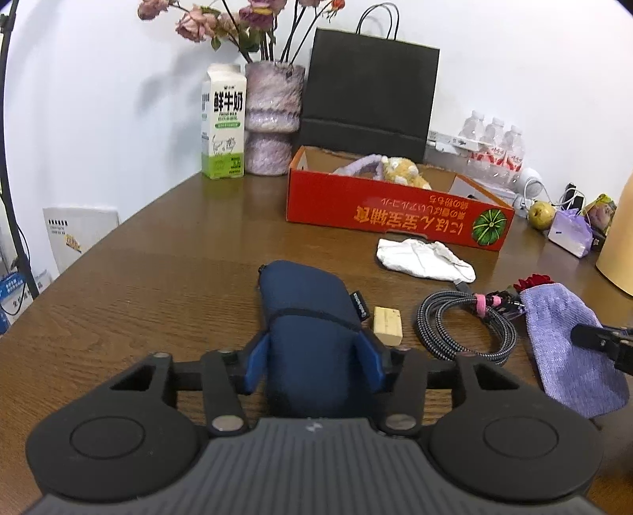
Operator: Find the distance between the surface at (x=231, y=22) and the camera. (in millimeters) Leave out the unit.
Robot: 444
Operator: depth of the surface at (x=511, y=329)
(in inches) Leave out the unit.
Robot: 8.2
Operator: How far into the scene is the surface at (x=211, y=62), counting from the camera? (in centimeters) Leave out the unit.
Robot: 55.9
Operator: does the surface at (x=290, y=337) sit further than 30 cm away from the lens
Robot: Nope
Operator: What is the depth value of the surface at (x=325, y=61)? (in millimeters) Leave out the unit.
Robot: 474
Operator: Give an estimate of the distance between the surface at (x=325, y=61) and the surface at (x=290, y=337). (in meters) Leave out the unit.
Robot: 0.540
